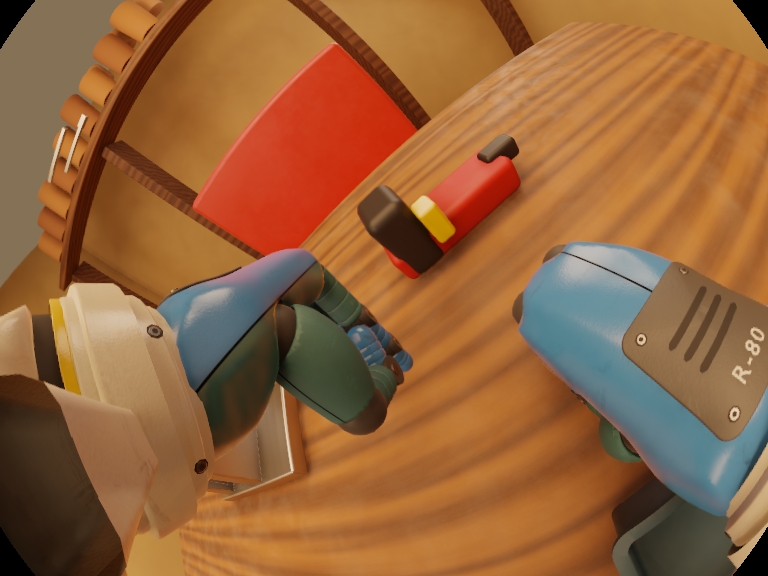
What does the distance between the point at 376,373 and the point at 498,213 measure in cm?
19.5

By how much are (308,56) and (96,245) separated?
7.759ft

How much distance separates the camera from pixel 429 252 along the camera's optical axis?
0.793 ft

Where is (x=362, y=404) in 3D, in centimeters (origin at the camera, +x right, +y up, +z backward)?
(-0.8, -4.2, -9.2)

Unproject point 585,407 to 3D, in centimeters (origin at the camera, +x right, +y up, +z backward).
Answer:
(12.2, -7.2, -12.2)

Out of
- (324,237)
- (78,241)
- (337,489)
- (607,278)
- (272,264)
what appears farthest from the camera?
(78,241)

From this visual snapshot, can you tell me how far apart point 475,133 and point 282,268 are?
1.126ft

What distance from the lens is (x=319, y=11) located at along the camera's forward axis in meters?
0.71

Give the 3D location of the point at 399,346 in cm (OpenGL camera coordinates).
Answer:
(0.9, -3.5, -15.9)

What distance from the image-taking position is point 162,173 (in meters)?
1.02

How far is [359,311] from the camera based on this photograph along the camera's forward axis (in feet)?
0.48

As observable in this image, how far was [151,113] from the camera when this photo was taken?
3.639 feet

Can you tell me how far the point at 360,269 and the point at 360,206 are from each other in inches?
4.44

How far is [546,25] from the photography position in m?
1.04

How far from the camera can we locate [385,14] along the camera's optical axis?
1.20m

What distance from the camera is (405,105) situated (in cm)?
114.6

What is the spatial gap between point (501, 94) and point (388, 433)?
479 millimetres

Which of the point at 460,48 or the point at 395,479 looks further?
the point at 460,48

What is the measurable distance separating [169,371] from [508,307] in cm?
20.3

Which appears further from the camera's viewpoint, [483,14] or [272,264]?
[483,14]

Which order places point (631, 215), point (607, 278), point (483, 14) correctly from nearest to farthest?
point (607, 278), point (631, 215), point (483, 14)

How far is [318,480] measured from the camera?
8.71 inches

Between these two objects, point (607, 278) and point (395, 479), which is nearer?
point (607, 278)
